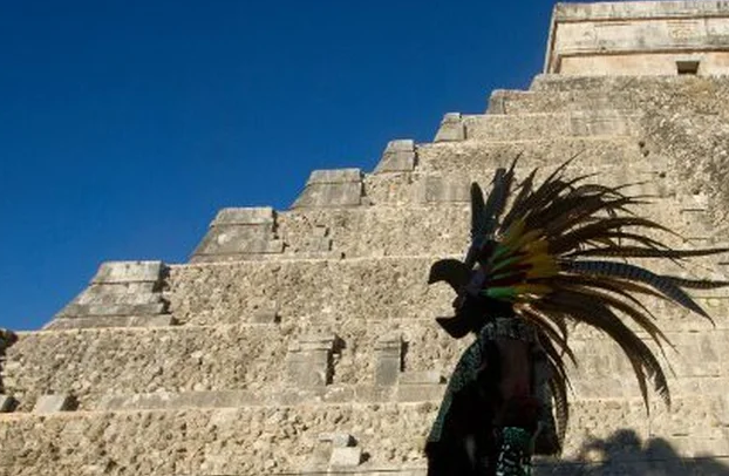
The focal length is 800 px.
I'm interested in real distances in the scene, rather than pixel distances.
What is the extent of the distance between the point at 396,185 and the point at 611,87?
766cm

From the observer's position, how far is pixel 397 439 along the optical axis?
7637 mm

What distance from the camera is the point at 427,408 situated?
7868 mm

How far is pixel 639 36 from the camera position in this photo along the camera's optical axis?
21289mm

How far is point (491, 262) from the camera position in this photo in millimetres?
3659

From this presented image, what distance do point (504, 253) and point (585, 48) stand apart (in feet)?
62.9

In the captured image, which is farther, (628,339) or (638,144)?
(638,144)

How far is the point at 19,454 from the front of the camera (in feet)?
27.1

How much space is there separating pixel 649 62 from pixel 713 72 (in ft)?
5.30

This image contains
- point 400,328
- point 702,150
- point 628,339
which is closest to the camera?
point 628,339

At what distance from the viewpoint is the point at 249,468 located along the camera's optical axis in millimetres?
7758

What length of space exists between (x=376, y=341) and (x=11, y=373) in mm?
4513

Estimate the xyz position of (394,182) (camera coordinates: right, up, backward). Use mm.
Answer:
(522, 972, -14022)

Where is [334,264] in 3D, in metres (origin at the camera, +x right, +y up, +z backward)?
(-0.42, -0.37, -11.23)

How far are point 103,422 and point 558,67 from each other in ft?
54.8

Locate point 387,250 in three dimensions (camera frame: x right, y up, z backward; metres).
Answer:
(0.34, -0.18, -12.04)

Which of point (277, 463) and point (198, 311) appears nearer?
point (277, 463)

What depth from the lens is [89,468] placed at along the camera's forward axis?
314 inches

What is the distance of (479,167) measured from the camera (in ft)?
47.0

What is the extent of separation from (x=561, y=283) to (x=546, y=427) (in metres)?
0.64

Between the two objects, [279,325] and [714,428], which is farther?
[279,325]

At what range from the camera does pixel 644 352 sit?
3.61 m

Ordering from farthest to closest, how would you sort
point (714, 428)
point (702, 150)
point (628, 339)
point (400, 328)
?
point (702, 150) > point (400, 328) > point (714, 428) > point (628, 339)
